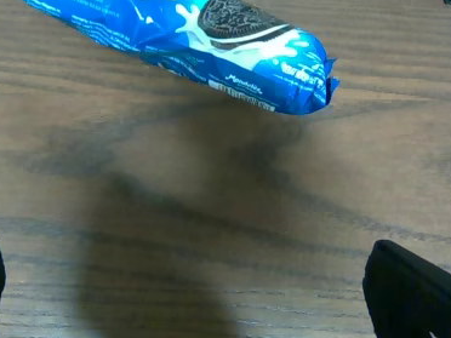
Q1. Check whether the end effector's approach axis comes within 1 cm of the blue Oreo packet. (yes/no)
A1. no

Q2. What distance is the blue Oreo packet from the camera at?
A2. 19.3 cm

